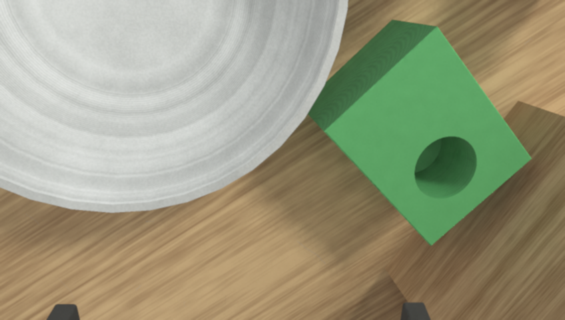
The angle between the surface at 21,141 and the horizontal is 57 degrees.
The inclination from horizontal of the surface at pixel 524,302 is 90 degrees.
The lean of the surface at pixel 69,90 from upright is 58 degrees.
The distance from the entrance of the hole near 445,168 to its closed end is 2.8 cm.
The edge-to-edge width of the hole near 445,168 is 2.6 cm.
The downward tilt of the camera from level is 68 degrees.
